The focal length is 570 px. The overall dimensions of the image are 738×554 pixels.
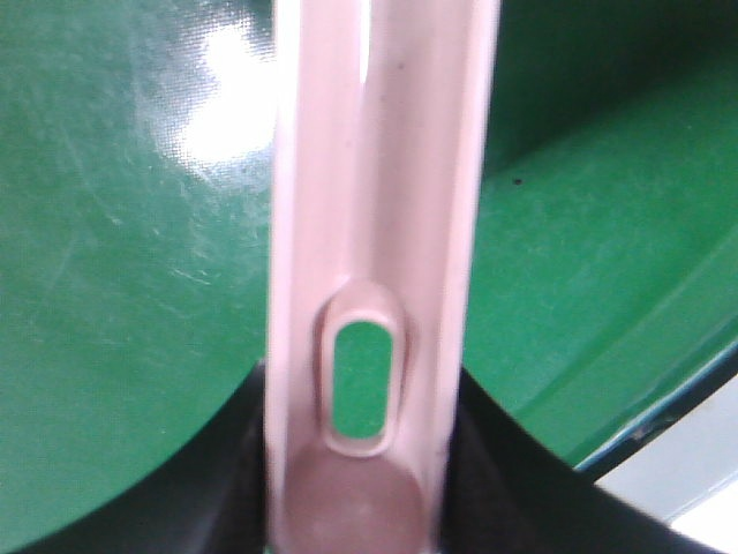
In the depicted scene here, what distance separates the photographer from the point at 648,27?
0.494 feet

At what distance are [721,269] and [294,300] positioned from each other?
156 mm

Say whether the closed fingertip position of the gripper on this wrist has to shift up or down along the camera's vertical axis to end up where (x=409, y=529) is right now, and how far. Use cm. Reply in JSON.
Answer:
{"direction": "down", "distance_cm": 1.8}

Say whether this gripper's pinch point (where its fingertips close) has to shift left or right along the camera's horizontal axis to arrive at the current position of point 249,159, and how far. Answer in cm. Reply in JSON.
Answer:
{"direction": "left", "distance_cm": 3.4}

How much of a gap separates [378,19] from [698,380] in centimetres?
18.5

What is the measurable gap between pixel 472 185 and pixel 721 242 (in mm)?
129

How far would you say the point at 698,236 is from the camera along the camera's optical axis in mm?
182

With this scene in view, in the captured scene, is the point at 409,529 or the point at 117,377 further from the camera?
the point at 117,377

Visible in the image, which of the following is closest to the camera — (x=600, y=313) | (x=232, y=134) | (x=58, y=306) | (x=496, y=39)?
(x=496, y=39)

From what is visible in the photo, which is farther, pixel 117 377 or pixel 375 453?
pixel 117 377

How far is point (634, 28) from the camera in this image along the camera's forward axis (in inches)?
5.96

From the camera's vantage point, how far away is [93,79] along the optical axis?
173mm

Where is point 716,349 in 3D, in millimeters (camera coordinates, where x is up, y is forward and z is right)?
(-34, 206, 130)

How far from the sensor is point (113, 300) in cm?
22.0

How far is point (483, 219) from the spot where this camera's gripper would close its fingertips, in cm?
8.6

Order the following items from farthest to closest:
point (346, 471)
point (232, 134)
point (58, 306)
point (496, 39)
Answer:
point (58, 306), point (232, 134), point (496, 39), point (346, 471)

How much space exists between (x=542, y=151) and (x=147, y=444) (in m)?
0.215

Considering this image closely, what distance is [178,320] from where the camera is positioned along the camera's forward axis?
0.728ft

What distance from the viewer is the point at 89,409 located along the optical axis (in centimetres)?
25.5

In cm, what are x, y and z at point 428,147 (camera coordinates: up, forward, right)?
(2.1, 11.1, 1.4)

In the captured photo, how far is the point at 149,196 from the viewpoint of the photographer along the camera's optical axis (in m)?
0.193

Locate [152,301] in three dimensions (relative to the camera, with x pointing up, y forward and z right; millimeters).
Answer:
(-18, 218, -77)

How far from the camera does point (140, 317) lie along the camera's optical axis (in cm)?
22.3

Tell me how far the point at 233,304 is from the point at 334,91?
0.125m

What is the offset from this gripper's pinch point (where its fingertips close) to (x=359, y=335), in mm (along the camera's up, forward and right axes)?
(0, 93, 2)

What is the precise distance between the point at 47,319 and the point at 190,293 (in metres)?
0.063

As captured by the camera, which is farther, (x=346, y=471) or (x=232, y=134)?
(x=232, y=134)
